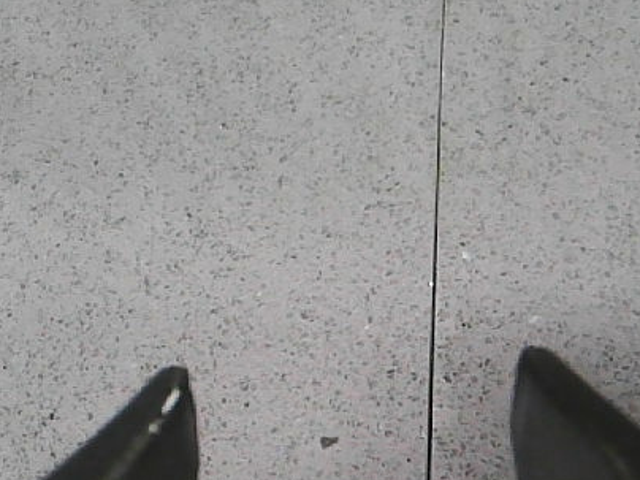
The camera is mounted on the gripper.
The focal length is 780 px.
From the camera's viewpoint, the closer of the surface at (426, 346) and the surface at (165, 34) is the surface at (426, 346).
From the camera's viewpoint, the closer of the surface at (526, 97) and the surface at (458, 449) is the surface at (458, 449).
From the camera's viewpoint, the closer of the surface at (220, 407) and the surface at (208, 24) is the surface at (220, 407).
The 3D distance between the surface at (220, 407) and the surface at (165, 34) comes to 20.7 centimetres.
Relative to the camera, the surface at (284, 29) sits at a depth of 41.4 centimetres.
As the crow flies, the surface at (284, 29) to the surface at (426, 346) is 18.8 centimetres.
